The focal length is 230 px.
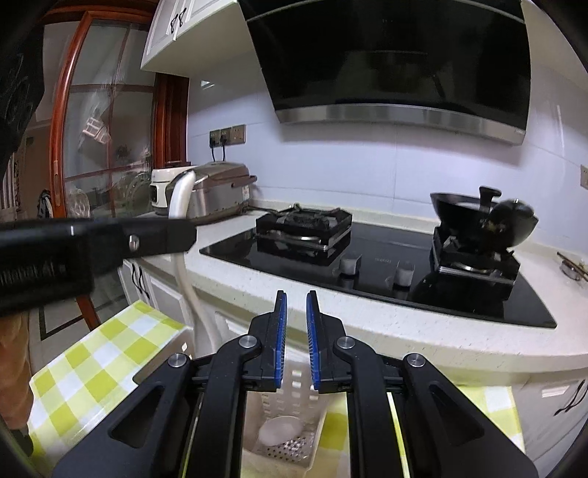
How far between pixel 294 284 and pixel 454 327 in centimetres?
27.0

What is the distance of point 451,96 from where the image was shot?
0.442 meters

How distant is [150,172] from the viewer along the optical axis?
1164 millimetres

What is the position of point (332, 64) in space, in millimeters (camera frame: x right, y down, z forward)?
(115, -552, 534)

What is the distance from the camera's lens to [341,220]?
600mm

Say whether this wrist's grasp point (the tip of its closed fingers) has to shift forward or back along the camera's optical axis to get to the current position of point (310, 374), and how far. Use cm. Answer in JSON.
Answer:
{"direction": "forward", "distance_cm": 3.6}

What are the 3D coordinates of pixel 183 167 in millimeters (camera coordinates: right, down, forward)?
(-521, -349, 918)

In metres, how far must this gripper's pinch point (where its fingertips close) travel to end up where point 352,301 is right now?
0.230

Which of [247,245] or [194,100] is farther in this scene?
[194,100]

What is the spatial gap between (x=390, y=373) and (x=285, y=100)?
0.848 meters

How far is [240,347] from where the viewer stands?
0.249ft

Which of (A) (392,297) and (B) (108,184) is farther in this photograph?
(B) (108,184)

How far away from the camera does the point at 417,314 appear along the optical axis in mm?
290

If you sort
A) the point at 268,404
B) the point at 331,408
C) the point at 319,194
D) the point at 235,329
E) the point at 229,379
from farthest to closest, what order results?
the point at 319,194, the point at 235,329, the point at 331,408, the point at 268,404, the point at 229,379

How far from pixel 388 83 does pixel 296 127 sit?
0.432m

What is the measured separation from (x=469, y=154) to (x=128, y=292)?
156.4 centimetres

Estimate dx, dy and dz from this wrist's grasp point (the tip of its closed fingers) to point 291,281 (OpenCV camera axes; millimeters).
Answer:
(-8, 31, 264)

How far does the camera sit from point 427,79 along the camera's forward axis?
17.42 inches

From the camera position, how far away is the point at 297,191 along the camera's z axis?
3.067 ft

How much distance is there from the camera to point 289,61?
1.871 ft

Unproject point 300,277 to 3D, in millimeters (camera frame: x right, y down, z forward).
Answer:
(9, 61, 407)

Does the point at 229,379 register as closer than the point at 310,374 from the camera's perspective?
Yes

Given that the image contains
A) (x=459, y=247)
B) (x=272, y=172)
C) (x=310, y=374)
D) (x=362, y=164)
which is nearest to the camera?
(x=310, y=374)

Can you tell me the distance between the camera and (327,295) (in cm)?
35.5

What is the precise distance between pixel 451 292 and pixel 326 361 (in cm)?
37.5

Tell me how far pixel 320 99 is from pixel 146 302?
0.991 meters

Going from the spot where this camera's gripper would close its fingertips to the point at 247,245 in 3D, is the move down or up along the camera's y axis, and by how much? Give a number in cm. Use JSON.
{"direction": "up", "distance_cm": 3.2}
